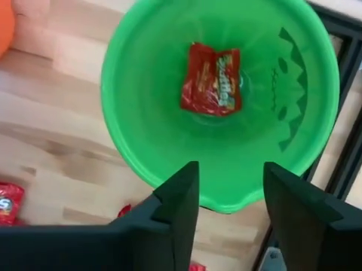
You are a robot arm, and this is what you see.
Going 20 cm along the direction the fingers point: short of the green pail near (x=291, y=143) still? Answer yes or no.
=> No.
In which lateral direction, left or right, does the green pail near (x=291, y=143) sit relative to the gripper?
=> Right.
